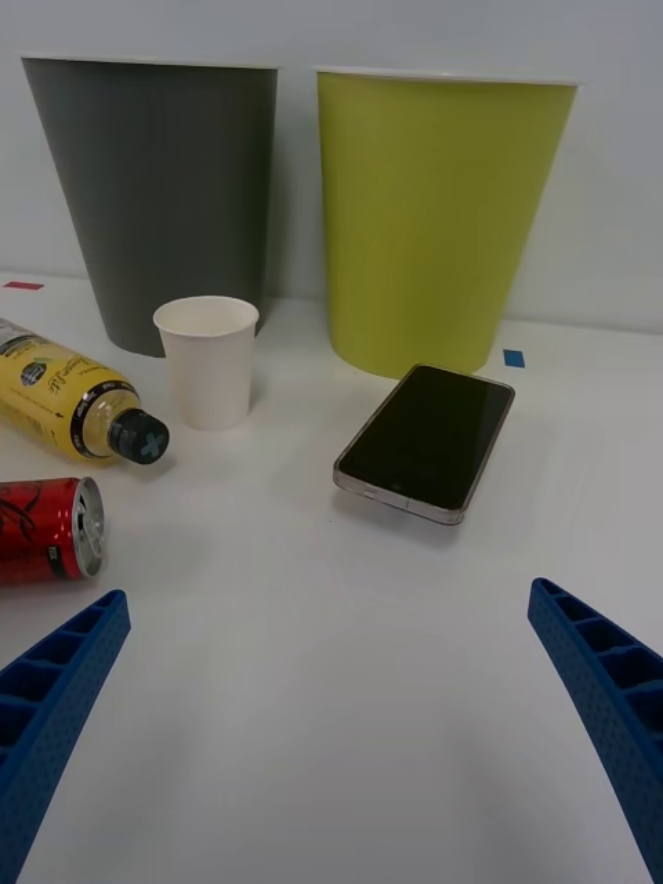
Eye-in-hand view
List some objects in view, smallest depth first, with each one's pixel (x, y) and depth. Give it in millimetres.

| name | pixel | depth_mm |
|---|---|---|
| red soda can | [50, 529] | 258 |
| black smartphone | [424, 452] | 329 |
| yellow bottle | [75, 404] | 332 |
| white paper cup | [207, 340] | 353 |
| dark gray bin | [163, 170] | 405 |

